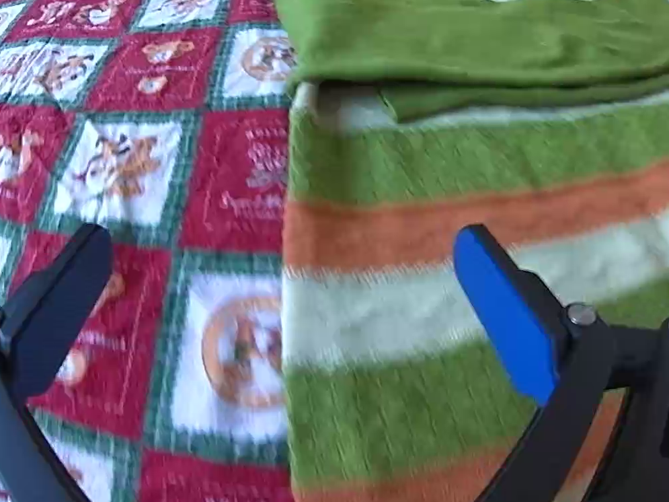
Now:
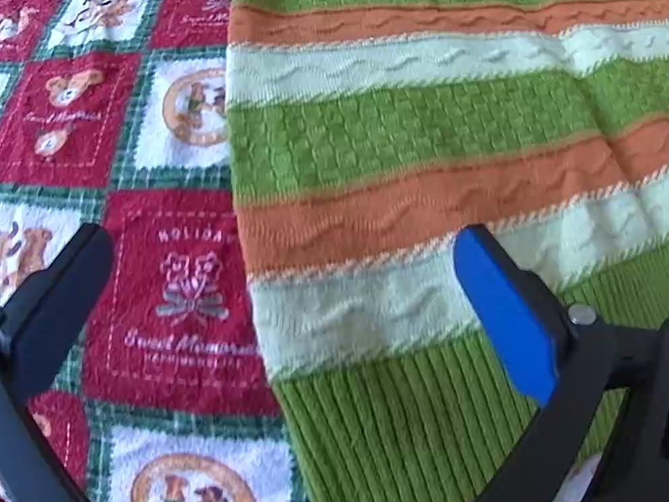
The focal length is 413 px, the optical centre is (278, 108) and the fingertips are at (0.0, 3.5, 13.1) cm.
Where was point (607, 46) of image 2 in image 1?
out of view
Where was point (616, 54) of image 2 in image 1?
out of view
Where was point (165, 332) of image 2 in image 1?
out of view
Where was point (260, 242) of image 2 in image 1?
out of view
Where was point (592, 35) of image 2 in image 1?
out of view
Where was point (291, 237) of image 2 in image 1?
out of view
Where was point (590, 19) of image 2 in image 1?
out of view
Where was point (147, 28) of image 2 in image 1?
[177, 208]
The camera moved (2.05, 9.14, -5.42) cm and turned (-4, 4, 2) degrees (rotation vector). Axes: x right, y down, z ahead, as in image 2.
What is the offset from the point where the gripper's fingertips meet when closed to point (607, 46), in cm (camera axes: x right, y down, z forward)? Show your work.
Match in image 1: out of view, so can't triangulate
Depth ≈ 20.0 cm
Right of the camera ≈ 21.1 cm
Down from the camera ≈ -4.0 cm
Offset = (right, down, depth) − fingertips = (21.1, -4.0, 20.0) − (0.0, 3.5, 13.1) = (21.1, -7.5, 6.9) cm
Between the fingers? no
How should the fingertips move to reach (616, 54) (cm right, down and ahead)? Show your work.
Match in image 1: out of view, so can't triangulate
Depth ≈ 19.5 cm
Right of the camera ≈ 21.5 cm
Down from the camera ≈ -3.5 cm
Offset = (right, down, depth) − fingertips = (21.5, -3.5, 19.5) − (0.0, 3.5, 13.1) = (21.5, -7.0, 6.4) cm
Between the fingers? no
